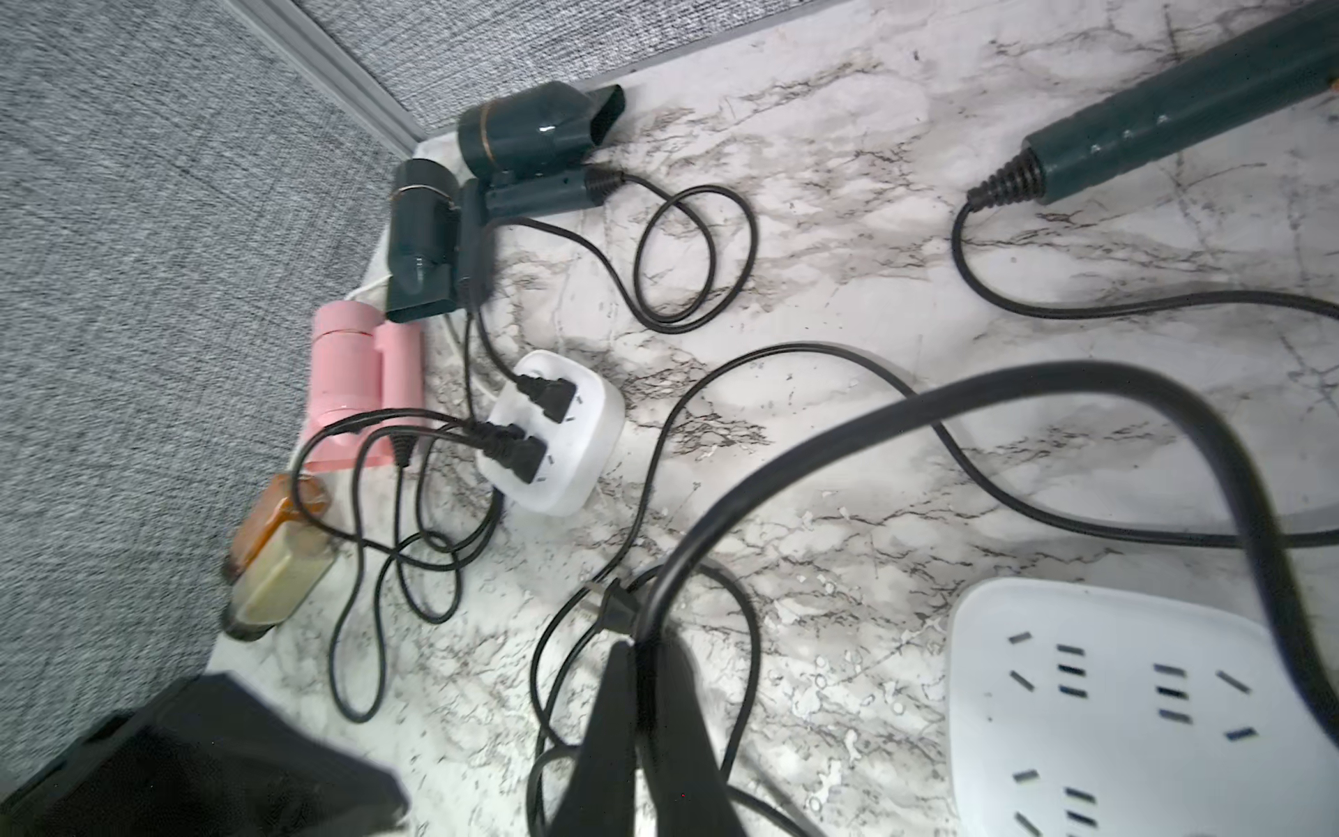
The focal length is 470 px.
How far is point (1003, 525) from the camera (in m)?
0.215
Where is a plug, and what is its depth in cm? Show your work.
Pixel: (551, 396)
Opposite edges: (515, 380), (569, 405)
Apparent size = √((569 - 515)² + (405 - 380)²) = 60 px
Physical size ≈ 4.0 cm
Distance from the camera = focal length · physical size / apparent size = 470 · 4.0 / 60 = 31.3 cm
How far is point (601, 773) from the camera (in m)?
0.064
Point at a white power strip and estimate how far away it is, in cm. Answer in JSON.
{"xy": [583, 437], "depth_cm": 31.1}
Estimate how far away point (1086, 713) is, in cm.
16.3
